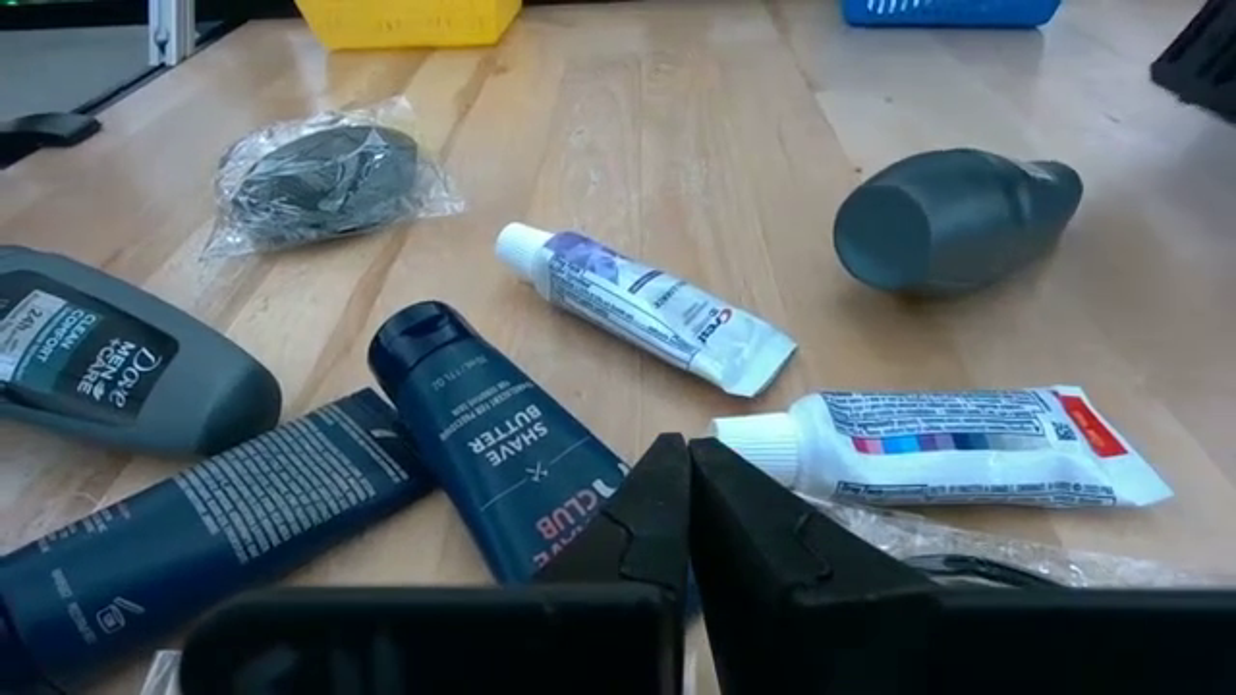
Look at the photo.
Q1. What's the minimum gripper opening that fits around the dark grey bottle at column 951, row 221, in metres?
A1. Somewhere near 0.043 m.

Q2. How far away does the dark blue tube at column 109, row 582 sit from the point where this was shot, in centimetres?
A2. Close to 12.3 cm.

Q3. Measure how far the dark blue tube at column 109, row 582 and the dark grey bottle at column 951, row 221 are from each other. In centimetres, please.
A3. roughly 21.6 cm

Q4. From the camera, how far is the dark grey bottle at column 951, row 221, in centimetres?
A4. I'd say 17.4 cm.

